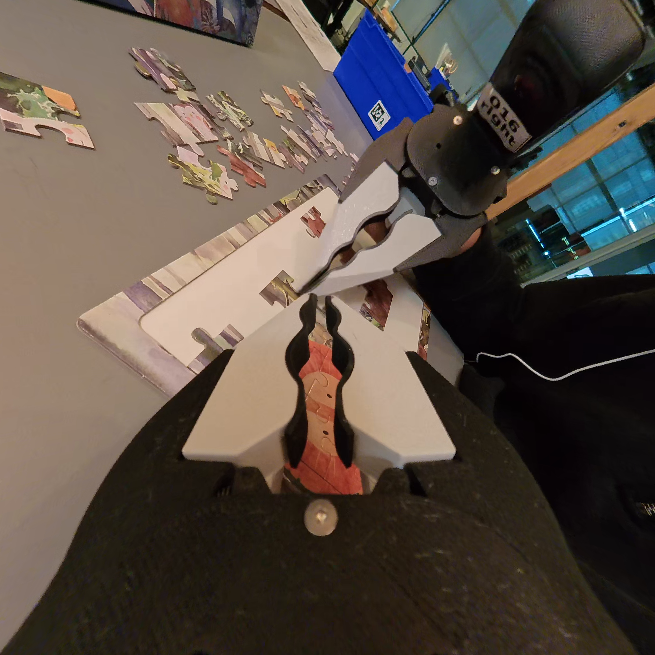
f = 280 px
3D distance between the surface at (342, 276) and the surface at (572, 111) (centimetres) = 12.9
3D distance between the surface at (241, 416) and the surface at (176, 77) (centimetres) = 27.1
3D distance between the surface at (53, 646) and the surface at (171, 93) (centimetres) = 28.2
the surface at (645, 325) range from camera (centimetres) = 24.1
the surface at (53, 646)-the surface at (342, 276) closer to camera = surface at (53, 646)
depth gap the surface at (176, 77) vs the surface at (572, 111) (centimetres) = 9.1
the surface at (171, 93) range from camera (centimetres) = 20.4
